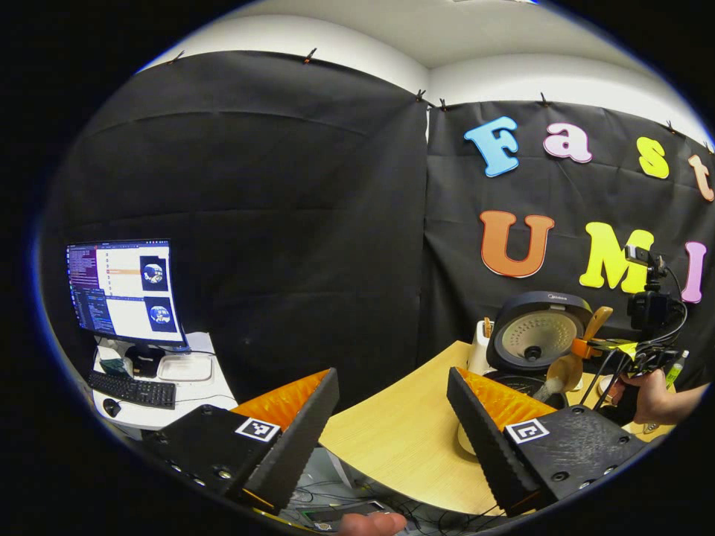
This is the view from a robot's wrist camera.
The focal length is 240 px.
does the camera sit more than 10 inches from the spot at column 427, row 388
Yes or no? yes
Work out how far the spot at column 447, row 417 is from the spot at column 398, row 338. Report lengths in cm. approx. 67.0 centimetres
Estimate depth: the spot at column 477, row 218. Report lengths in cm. approx. 96.5 centimetres
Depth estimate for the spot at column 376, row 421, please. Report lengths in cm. approx. 47.4 centimetres
